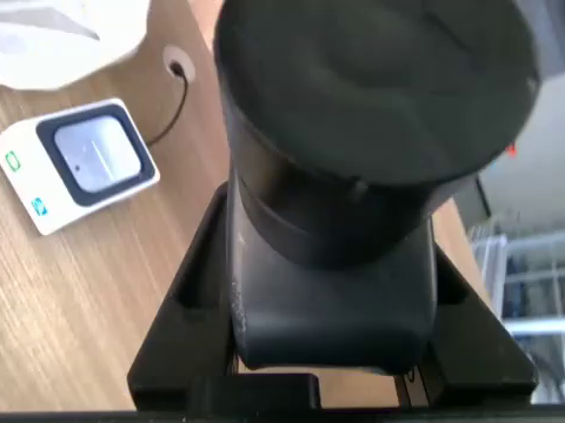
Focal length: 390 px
### What's the camera depth reading for point (52, 280) (centimetres)? A rough figure will do.
36

### Where along the depth axis is the package at (365, 153), counting from the camera (centimetres)? A rough figure will do.
4

### Roughly how far is point (177, 306) from the package at (365, 153) in the actual scene (centimetres)? A rough figure will do.
6

### I need the actual distance from point (117, 334) to point (170, 33), not the on-screen one. Use centimetres. A rough figure will do.
42

### Could you check which is nearer to the camera, point (40, 205) or point (480, 363)?
point (480, 363)

### Can you tell me which is farther away, point (170, 33) or point (117, 334)?
point (170, 33)

### distance from camera to point (21, 314) (centimetres)? A rough figure will do.
34

### How far off is point (21, 314) from point (52, 280) (centimetres)? A rough figure will do.
4

